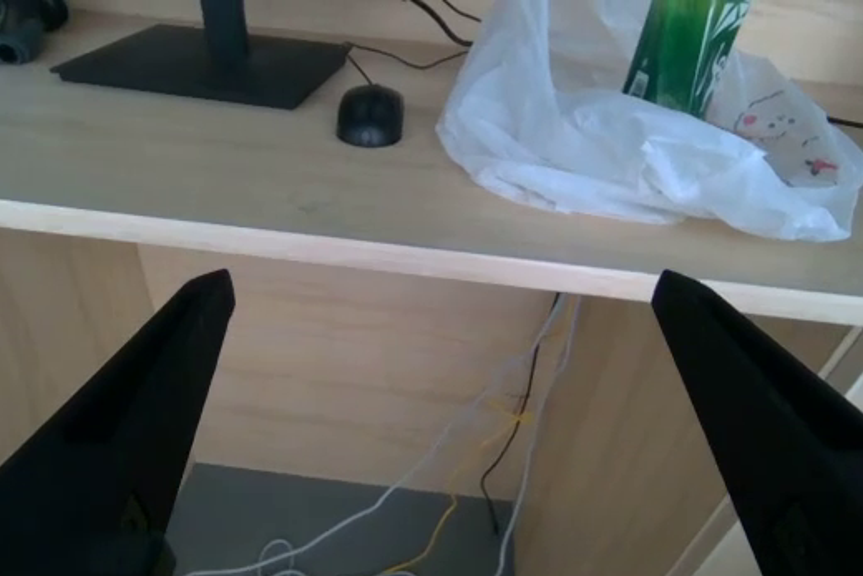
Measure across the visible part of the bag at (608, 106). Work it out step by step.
True size ≈ 27.0 cm
Opposite edges: (453, 88), (848, 136)
Size in the image = √((848 - 453)² + (136 - 88)²) = 398 px
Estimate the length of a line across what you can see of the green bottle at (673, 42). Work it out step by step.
True size ≈ 6.0 cm
Opposite edges: (640, 31), (725, 60)
Size in the image = √((725 - 640)² + (60 - 31)²) = 90 px
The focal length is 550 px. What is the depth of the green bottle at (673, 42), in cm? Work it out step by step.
Distance from the camera = focal length · true size / size in the image = 550 · 6.0 / 90 = 36.7 cm
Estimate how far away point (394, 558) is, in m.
1.067
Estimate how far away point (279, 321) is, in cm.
94.0
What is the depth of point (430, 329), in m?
0.905
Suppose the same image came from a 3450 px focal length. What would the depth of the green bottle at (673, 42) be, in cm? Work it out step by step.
Distance from the camera = focal length · true size / size in the image = 3450 · 6.0 / 90 = 230.0 cm
